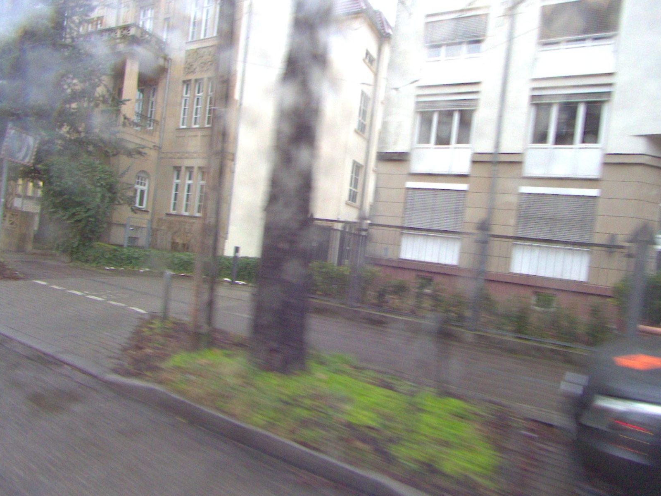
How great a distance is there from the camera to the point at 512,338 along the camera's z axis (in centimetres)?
788

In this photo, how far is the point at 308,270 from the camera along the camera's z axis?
4449 mm

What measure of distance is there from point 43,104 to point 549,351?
16.6 metres

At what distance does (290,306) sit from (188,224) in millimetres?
15289

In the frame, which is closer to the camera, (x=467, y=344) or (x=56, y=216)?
(x=467, y=344)

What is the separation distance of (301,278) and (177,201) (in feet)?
62.3

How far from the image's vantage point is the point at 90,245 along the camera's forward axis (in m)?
13.5

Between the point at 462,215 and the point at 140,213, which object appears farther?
the point at 140,213

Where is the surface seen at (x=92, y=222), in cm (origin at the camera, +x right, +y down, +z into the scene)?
(-733, -74, 1314)

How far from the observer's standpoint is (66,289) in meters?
9.12

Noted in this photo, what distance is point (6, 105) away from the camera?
1365 centimetres

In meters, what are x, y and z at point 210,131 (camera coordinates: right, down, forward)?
(-1.36, -1.28, 4.80)

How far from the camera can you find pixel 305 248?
171 inches

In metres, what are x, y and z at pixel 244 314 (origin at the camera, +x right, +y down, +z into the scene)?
(-1.67, 1.26, 8.09)

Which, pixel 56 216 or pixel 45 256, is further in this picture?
pixel 45 256

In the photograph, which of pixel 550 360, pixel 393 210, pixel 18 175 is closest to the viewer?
pixel 550 360

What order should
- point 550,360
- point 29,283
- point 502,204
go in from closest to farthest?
point 550,360 → point 29,283 → point 502,204

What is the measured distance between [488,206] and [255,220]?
11.7 m

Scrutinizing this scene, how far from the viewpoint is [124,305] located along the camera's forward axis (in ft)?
26.3

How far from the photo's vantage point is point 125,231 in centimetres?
1958

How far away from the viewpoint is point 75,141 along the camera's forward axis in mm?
17967

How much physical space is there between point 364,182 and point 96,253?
15.0 m

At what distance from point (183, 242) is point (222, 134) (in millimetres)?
15687
